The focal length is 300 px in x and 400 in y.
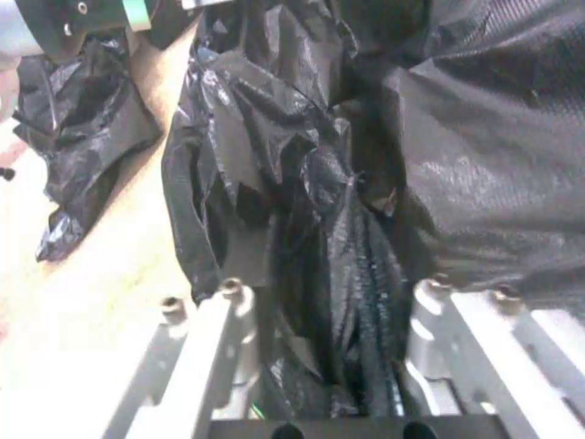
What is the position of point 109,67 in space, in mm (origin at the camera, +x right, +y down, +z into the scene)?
(-496, -306, 800)

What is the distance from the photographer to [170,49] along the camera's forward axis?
0.953 metres

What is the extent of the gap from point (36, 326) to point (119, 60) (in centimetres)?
55.3

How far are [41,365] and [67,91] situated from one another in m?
0.503

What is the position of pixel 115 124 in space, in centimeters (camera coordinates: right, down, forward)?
(-44.9, -17.8, 74.9)

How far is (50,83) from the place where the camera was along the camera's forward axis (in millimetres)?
755

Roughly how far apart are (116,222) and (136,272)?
0.487 feet

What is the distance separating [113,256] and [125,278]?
0.233ft

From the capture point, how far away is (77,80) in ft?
2.507

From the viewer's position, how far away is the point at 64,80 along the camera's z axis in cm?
75.8

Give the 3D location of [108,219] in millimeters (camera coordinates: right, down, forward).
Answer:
(-467, 1, 751)

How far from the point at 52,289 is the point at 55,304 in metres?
0.042

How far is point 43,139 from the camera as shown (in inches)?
31.65

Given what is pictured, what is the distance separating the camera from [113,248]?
70.8 cm

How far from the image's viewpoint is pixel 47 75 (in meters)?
0.751

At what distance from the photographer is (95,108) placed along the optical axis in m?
0.791

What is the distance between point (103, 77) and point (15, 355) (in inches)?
21.44

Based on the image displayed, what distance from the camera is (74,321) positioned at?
660mm

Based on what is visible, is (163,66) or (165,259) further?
(163,66)
